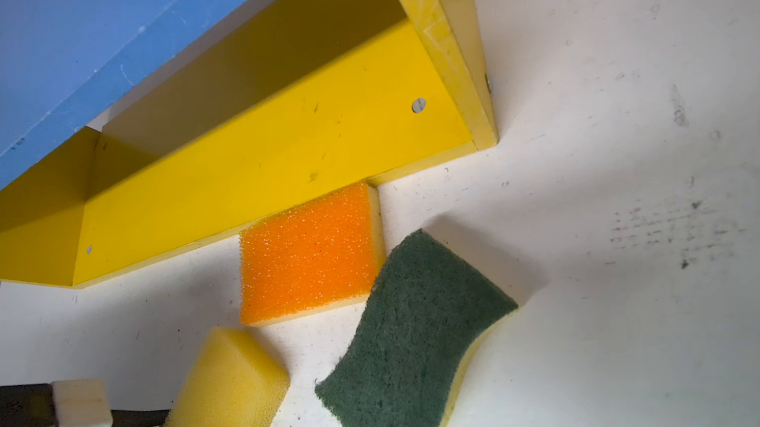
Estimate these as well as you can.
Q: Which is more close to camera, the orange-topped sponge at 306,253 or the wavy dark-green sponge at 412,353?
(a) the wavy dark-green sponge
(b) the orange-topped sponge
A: (a)
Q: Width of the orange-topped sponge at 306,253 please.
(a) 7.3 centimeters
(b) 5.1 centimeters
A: (a)
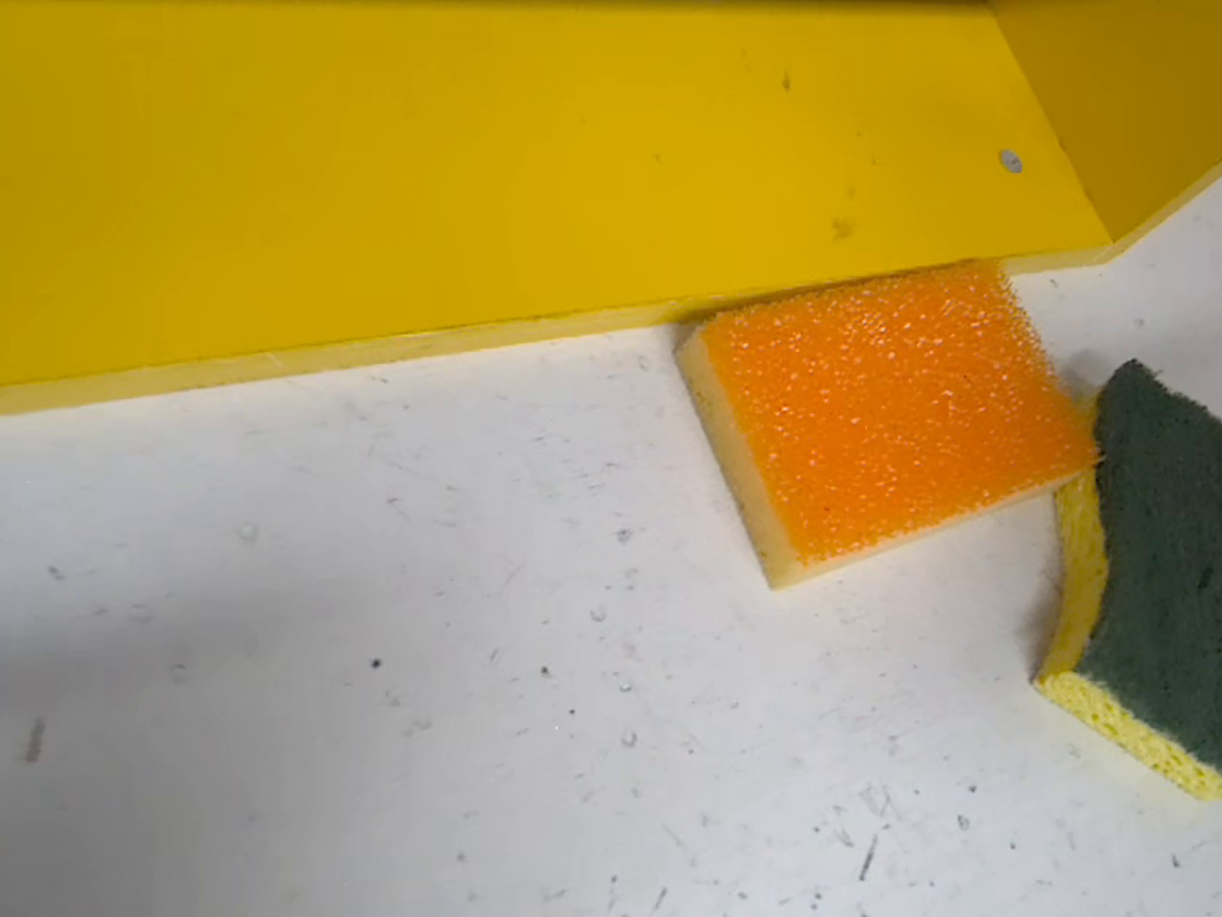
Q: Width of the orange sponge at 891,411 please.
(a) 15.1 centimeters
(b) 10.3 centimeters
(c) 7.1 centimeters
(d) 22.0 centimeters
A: (c)
